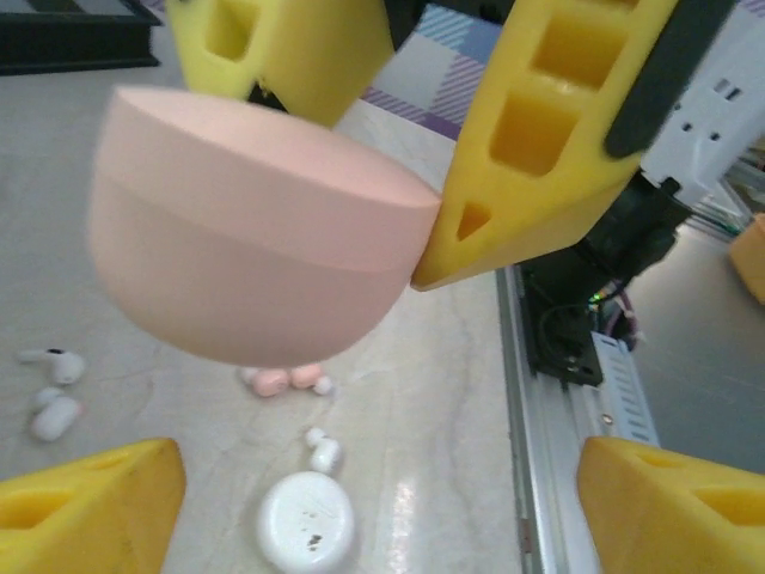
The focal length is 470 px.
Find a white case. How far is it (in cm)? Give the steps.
Pixel: (307, 521)
Opposite edges: (257, 522), (354, 522)
Apparent span = 354 - 257 = 97 px
Actual span: about 4.8 cm
Depth = focal length * actual span / apparent span = 470 * 4.8 / 97 = 23.3 cm
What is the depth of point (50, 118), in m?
0.36
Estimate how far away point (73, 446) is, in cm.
22.8
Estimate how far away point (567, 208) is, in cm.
6.9
